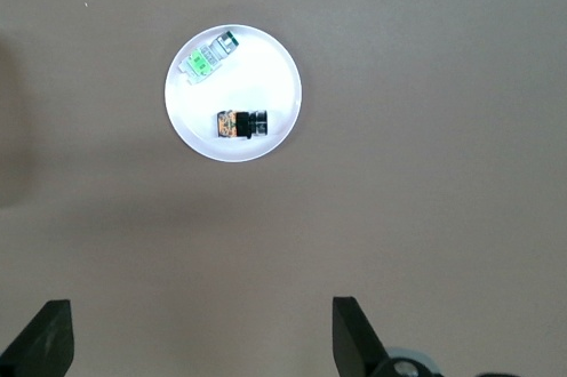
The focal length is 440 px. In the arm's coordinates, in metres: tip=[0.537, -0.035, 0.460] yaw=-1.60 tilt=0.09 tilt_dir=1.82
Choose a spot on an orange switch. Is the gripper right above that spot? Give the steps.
Orange switch: at (241, 121)
Where the gripper would land: (249, 142)
Gap right in the picture ≈ -0.009 m
Gap up in the picture ≈ 0.030 m
Picture right, in the arm's axes = (cos(yaw), sin(yaw)) = (cos(-1.60), sin(-1.60)) = (-0.029, -1.000)
Picture up, in the arm's axes = (-sin(yaw), cos(yaw)) = (1.000, -0.029)
Move = gap right · picture right + gap up · picture up = -0.009 · (-0.029, -1.000) + 0.030 · (1.000, -0.029) = (0.030, 0.008) m
Target = tip + move = (0.537, -0.035) + (0.030, 0.008) = (0.567, -0.027) m
Distance to move = √(0.030² + 0.008²) = 0.031 m
Lined up (within 0.02 m)? 0.031 ≥ 0.02, so no
